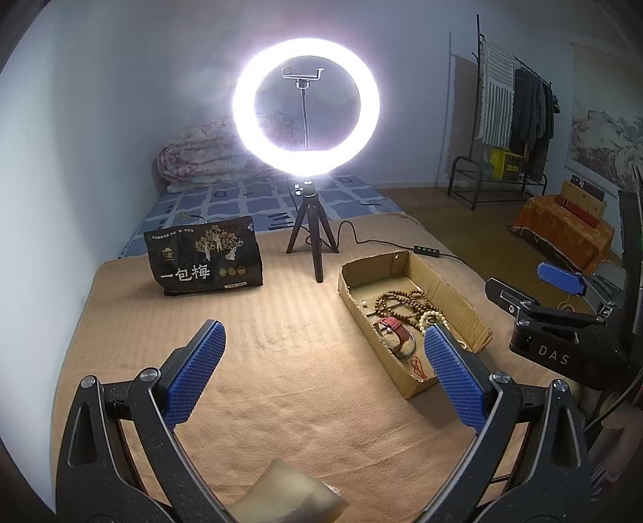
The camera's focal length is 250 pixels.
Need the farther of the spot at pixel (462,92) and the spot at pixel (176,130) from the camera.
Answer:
spot at pixel (462,92)
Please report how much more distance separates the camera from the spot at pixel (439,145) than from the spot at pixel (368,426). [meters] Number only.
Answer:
1.66
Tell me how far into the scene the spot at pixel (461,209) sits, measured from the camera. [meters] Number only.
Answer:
1.72
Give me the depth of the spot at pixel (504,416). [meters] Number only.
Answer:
0.05
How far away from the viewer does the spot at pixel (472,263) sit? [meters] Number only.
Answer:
1.14
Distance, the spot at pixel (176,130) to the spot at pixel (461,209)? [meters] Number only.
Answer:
2.12
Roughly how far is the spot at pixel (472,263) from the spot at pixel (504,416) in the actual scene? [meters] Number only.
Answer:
1.31
